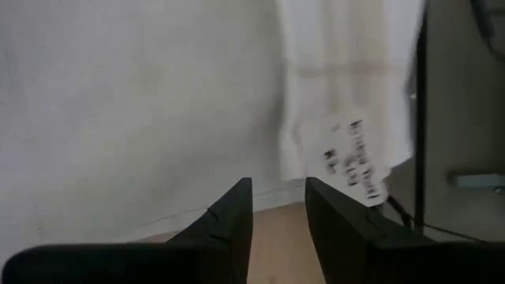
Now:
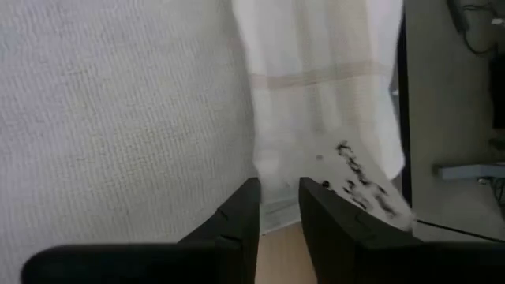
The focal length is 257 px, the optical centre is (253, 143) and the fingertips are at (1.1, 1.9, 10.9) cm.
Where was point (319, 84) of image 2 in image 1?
[341, 78]
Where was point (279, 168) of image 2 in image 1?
[299, 150]
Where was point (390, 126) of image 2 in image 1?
[399, 120]
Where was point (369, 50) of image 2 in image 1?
[385, 51]
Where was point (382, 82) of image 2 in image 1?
[395, 82]
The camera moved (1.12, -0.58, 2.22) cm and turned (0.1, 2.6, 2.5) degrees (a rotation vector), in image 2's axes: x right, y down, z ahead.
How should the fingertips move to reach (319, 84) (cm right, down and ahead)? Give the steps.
Match in image 1: (341, 78)
Lens distortion: small
With the camera's turn undone = (341, 78) rotated by (-0.1, -2.6, -2.5) degrees = (325, 76)
Disparity in y = 76 - 84 = -8 px, too small to triangulate
Estimated depth: about 12.8 cm
Right of the camera = (x - centre x) * depth / focal length = (319 - 253) * 12.8 / 257 = 3.3 cm
Down from the camera = (y - centre y) * depth / focal length = (84 - 143) * 12.8 / 257 = -2.9 cm
From the fingertips = (right, down, depth) - fingertips = (3.3, -2.9, 12.8) - (1.1, 1.9, 10.9) = (2.2, -4.8, 1.9) cm
Between the fingers? no
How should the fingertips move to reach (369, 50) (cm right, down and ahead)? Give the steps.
Match in image 1: (385, 51)
Lens distortion: small
With the camera's turn undone = (385, 51) rotated by (-0.1, -2.6, -2.5) degrees = (367, 48)
Disparity in x = 367 - 369 = -2 px, too small to triangulate
Estimated depth: about 12.9 cm
Right of the camera = (x - centre x) * depth / focal length = (369 - 253) * 12.9 / 257 = 5.8 cm
Down from the camera = (y - centre y) * depth / focal length = (50 - 143) * 12.9 / 257 = -4.7 cm
From the fingertips = (right, down, depth) - fingertips = (5.8, -4.7, 12.9) - (1.1, 1.9, 10.9) = (4.7, -6.6, 2.0) cm
Between the fingers? no
